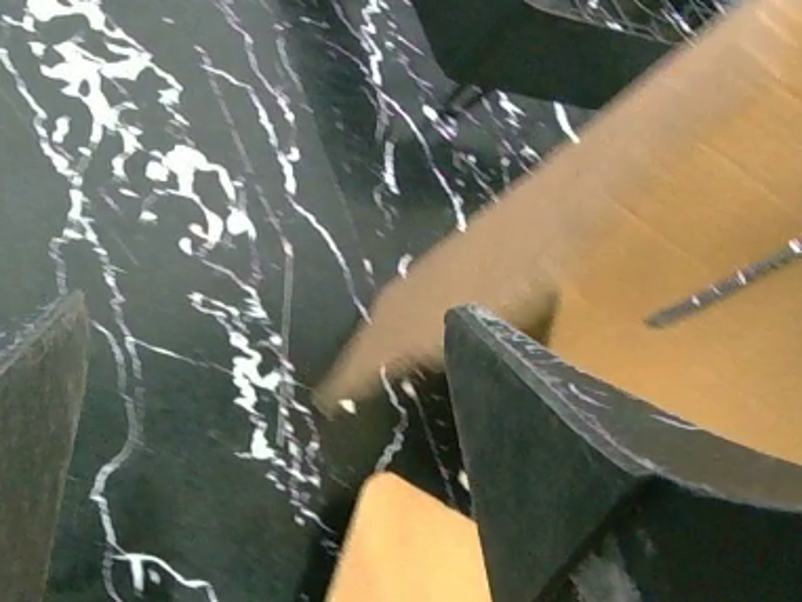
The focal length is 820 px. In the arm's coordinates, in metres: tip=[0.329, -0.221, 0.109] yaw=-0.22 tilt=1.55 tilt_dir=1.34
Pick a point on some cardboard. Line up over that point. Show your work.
Cardboard: at (796, 125)
Going straight down, the gripper lands at: (109, 500)
Error right in the image ≈ 0.115 m
Error up in the image ≈ 0.060 m
Image right, in the arm's axes = (cos(yaw), sin(yaw)) = (cos(-0.22), sin(-0.22)) = (0.976, -0.218)
Image up, in the arm's axes = (-sin(yaw), cos(yaw)) = (0.218, 0.976)
Move = error right * image right + error up * image up = 0.115 * (0.976, -0.218) + 0.060 * (0.218, 0.976) = (0.125, 0.033) m
Goal = tip + move = (0.329, -0.221) + (0.125, 0.033) = (0.454, -0.188) m
Length of the move = sqrt(0.125^2 + 0.033^2) = 0.129 m
Already lined up (within 0.02 m)? 0.129 >= 0.02, so no
